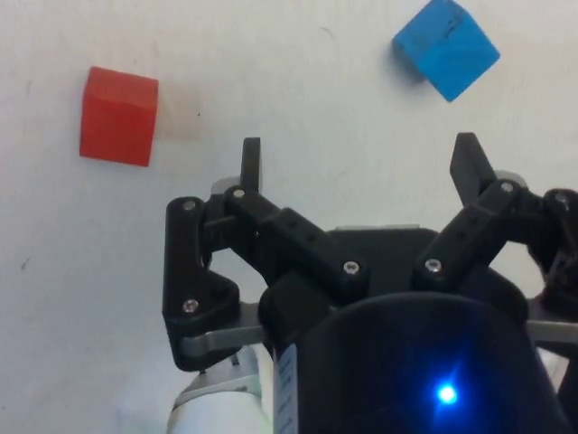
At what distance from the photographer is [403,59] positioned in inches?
17.67

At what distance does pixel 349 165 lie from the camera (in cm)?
50.1

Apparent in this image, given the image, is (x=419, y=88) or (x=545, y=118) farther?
(x=545, y=118)

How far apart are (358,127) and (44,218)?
28.3 centimetres

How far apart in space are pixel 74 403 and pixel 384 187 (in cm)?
42.5

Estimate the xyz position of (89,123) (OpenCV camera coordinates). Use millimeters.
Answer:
(-140, -72, 385)

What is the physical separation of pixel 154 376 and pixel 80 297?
0.141m

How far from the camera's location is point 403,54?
44.7cm

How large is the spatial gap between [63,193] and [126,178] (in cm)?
5.4

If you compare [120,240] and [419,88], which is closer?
[419,88]

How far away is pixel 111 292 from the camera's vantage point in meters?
0.542

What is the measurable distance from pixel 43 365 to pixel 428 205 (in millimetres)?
434

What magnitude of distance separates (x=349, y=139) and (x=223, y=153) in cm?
11.2

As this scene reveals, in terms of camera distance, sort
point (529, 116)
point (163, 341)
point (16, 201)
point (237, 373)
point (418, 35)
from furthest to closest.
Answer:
point (237, 373) > point (163, 341) > point (529, 116) > point (16, 201) > point (418, 35)

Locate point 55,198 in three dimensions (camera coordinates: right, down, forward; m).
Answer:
(-0.200, -0.024, 0.470)

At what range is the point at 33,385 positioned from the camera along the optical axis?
603 millimetres

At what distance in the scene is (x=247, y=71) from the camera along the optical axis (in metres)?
0.433

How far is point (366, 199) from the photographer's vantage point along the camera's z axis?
52.7cm

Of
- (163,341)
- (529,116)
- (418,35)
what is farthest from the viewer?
(163,341)

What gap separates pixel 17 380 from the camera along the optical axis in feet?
1.950

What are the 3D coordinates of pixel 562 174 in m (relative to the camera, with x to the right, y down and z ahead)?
(0.268, -0.052, 0.548)

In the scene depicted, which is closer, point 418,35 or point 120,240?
point 418,35

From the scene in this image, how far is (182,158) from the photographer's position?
1.536ft
